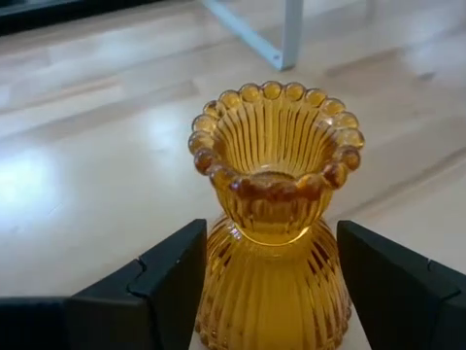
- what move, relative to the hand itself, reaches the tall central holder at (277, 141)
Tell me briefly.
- Should be 0.002 metres right, 0.028 metres up and 0.018 metres forward.
